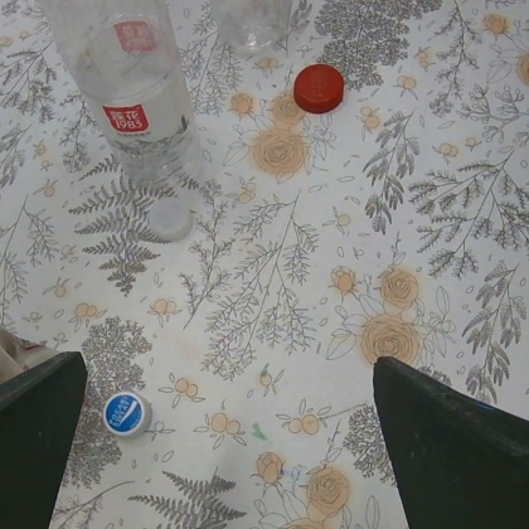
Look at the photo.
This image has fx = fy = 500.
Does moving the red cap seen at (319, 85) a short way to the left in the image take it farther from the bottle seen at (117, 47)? no
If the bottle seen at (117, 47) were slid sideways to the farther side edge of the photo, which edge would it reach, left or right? right
